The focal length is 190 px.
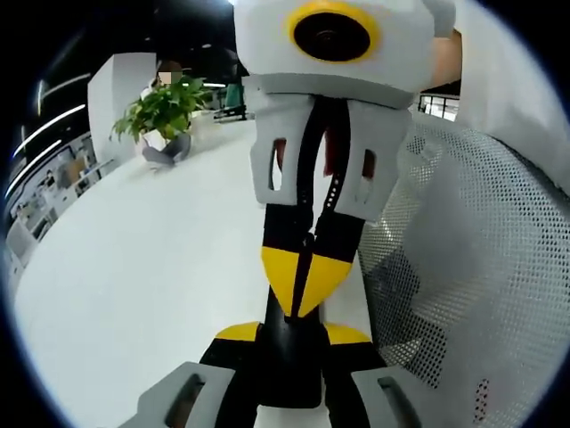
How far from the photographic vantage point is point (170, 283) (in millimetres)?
150

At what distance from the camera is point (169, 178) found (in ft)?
1.207

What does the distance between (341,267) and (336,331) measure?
3.5 centimetres

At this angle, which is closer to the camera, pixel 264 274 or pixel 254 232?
pixel 264 274

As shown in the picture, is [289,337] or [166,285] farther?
[166,285]

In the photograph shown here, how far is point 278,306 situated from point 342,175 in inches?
3.66

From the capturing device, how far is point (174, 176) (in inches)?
14.61

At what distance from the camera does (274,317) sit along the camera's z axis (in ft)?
0.372

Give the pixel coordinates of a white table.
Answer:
[134,285]

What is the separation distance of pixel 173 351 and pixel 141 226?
21.4 cm

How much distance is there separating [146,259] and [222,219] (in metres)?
0.113

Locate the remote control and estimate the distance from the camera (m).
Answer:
[289, 357], 0.090 m

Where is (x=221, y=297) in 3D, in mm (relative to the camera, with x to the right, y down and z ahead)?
(-62, 58, 144)

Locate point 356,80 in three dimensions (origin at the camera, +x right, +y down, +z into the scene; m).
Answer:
(0.026, -0.061, 0.057)

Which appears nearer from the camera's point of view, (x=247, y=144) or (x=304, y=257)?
(x=304, y=257)

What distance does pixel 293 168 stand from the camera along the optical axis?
0.089 metres

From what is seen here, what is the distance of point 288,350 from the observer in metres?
0.093

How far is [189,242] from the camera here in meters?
0.198

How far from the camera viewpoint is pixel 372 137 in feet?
0.248
